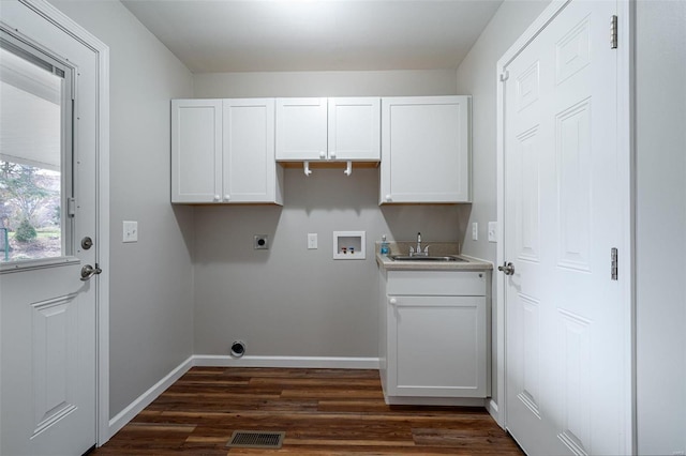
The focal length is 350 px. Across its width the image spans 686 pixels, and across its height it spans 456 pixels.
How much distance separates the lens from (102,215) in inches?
71.2

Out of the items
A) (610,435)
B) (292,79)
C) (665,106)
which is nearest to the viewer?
(665,106)

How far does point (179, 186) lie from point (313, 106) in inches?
45.2

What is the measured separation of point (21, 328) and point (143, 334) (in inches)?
33.4

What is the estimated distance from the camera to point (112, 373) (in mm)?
1902

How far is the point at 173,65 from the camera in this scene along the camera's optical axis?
2586 mm

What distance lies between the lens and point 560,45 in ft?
4.72

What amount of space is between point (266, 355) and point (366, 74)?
2476 millimetres

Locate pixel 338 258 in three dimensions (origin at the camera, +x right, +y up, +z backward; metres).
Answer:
(-0.04, -0.25, -2.88)

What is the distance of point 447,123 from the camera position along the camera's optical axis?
250 centimetres

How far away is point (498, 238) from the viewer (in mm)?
1990

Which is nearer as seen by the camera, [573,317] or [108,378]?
[573,317]

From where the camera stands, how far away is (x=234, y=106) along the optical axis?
8.43 feet

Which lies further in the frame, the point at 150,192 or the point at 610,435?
the point at 150,192

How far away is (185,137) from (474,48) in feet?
7.14

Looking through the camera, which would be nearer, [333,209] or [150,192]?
[150,192]

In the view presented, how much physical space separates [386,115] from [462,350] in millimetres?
1668

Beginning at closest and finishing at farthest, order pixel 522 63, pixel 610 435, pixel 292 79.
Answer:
pixel 610 435 < pixel 522 63 < pixel 292 79

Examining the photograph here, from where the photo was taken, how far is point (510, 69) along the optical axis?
1.88m

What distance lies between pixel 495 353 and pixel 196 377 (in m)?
2.17

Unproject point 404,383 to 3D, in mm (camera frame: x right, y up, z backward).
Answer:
(382, -966, -2146)

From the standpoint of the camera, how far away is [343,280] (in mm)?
2893

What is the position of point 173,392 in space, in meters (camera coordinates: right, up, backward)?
(-1.19, -1.15, -2.43)
